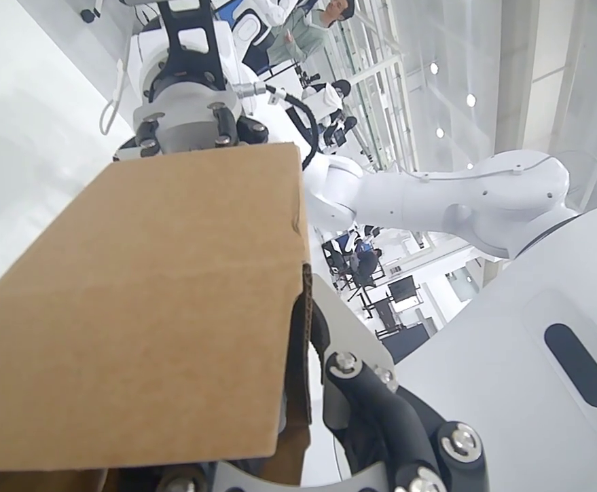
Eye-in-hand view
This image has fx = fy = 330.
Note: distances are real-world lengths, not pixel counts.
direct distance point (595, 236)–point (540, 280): 6.1 cm
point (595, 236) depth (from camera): 27.9 cm
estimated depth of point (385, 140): 638.3 cm
